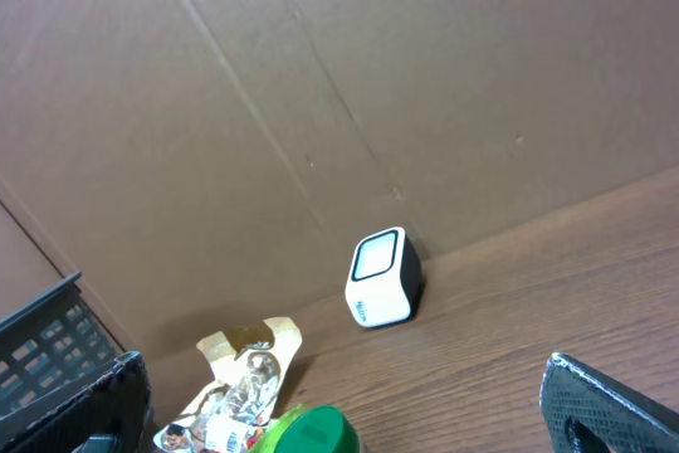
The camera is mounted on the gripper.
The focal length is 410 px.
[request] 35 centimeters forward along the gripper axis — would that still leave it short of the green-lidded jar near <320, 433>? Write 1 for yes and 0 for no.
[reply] 0
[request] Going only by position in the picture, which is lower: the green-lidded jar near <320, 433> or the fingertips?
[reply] the green-lidded jar near <320, 433>
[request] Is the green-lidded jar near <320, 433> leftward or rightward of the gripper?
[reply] left
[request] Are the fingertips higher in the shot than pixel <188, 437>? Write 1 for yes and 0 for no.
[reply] 1
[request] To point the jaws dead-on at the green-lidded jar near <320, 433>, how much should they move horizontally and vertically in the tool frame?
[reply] 1.9 centimeters left; 20.7 centimeters down
